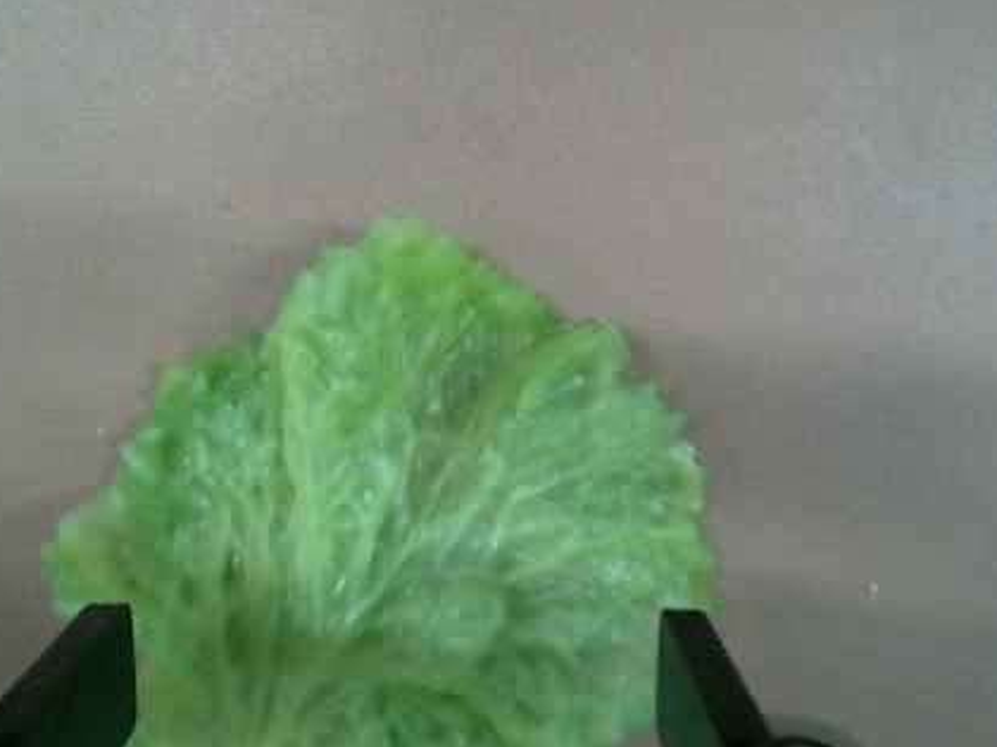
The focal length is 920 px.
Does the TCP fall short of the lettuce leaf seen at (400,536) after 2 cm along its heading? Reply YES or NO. NO
